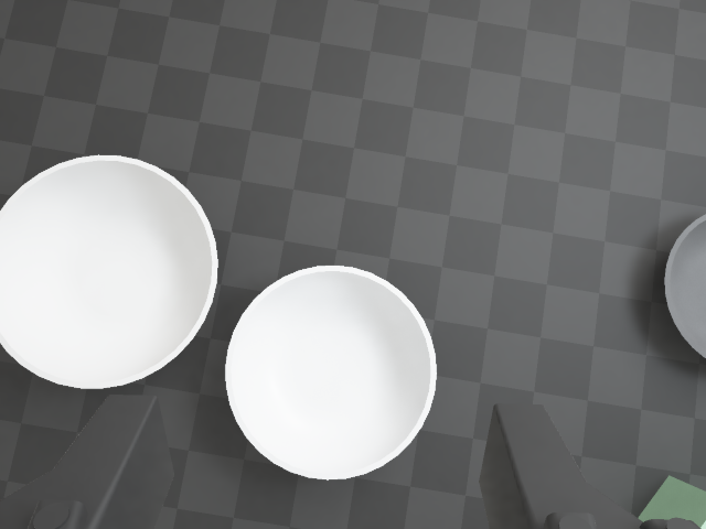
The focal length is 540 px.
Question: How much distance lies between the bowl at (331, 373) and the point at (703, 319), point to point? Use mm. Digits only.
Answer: 224

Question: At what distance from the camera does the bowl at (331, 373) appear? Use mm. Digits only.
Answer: 312

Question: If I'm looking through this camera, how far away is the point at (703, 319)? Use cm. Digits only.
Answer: 32.2

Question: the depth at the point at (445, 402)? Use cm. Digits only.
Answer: 31.6

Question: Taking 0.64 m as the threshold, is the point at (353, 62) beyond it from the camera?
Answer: No.

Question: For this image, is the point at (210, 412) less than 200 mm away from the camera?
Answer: No.

